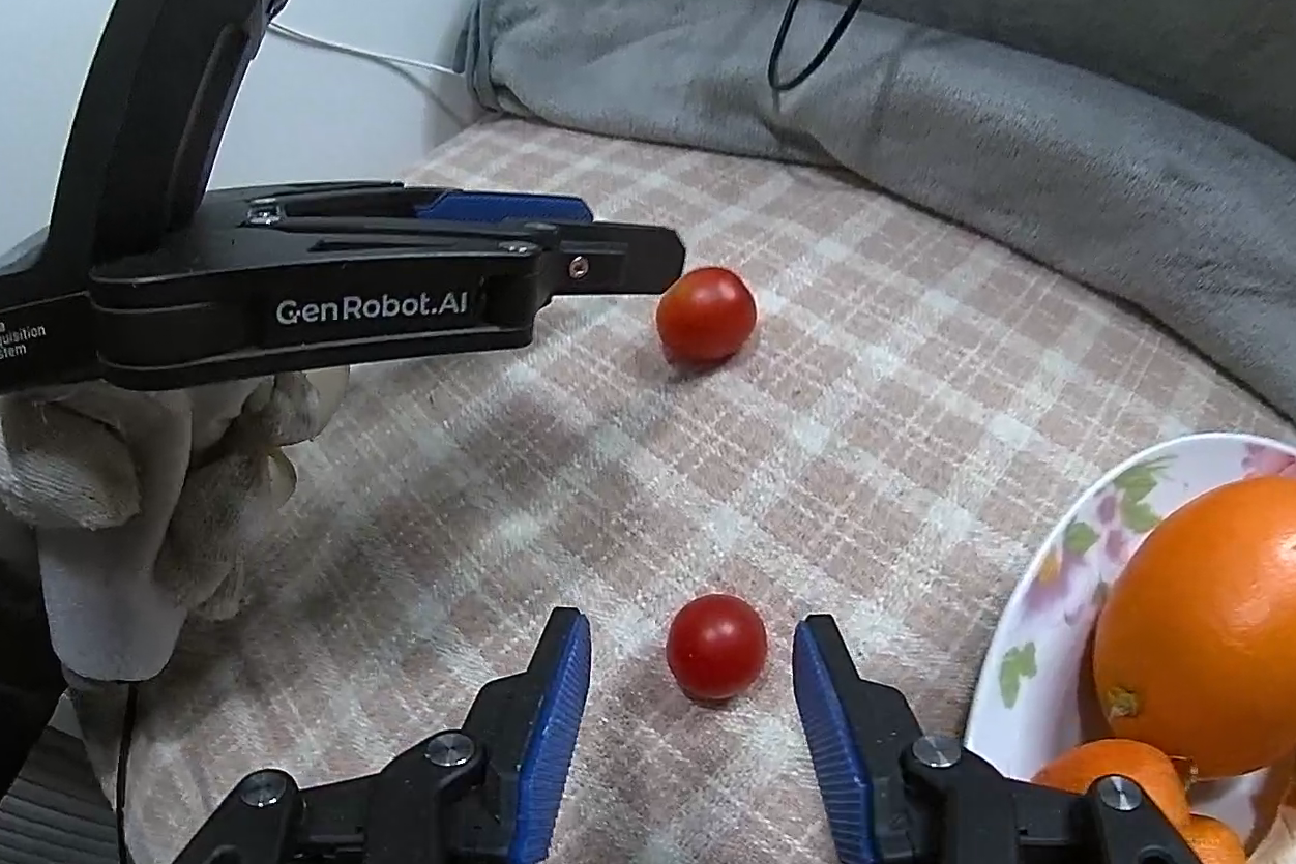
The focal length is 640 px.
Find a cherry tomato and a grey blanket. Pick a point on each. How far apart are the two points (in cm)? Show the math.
Cherry tomato: at (716, 638), depth ≈ 14.1 cm
Grey blanket: at (1147, 55), depth ≈ 15.8 cm
Offset in the image plane ≈ 26.2 cm
Depth offset = 15.8 - 14.1 = 1.7 cm
Distance = sqrt(offset in the image plane^2 + depth offset^2) = sqrt(26.2^2 + 1.7^2) = 26.3 cm
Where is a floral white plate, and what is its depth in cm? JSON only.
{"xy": [1027, 704], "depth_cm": 11.4}
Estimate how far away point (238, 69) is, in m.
0.082
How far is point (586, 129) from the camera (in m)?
0.318
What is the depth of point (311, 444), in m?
0.220
